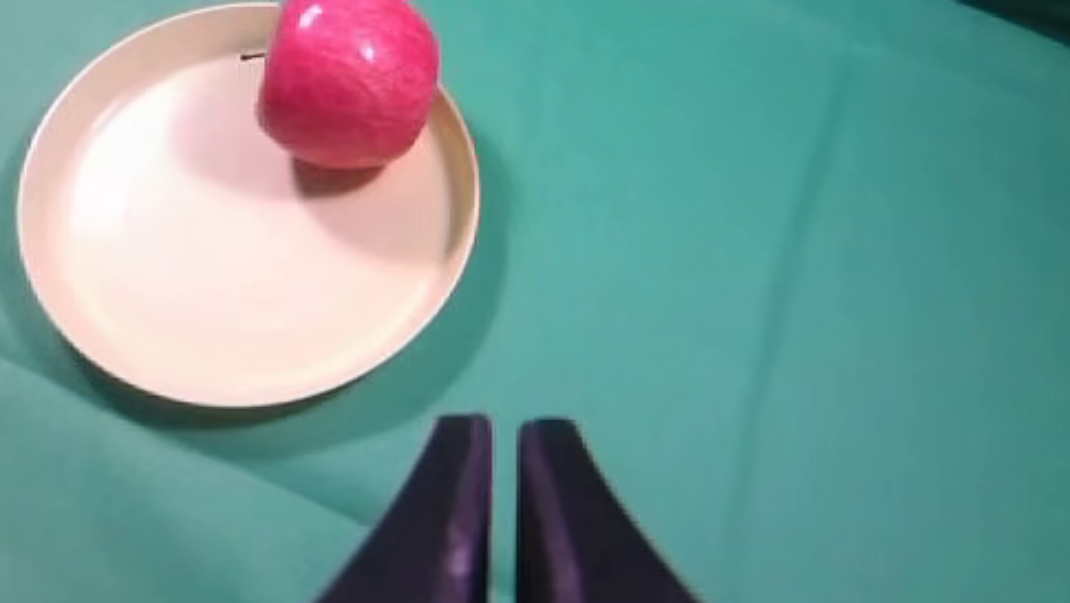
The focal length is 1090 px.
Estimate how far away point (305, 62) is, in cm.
40.7
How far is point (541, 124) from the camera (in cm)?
49.9
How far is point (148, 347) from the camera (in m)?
0.430
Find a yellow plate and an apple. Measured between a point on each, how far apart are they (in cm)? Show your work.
Yellow plate: pixel (226, 274), depth ≈ 44.9 cm
Apple: pixel (349, 87), depth ≈ 41.0 cm
Gap in the image plane ≈ 9.3 cm
Depth gap = 44.9 - 41.0 = 3.9 cm
Total distance = √(gap in the image plane² + depth gap²) = √(9.3² + 3.9²) = 10.1 cm
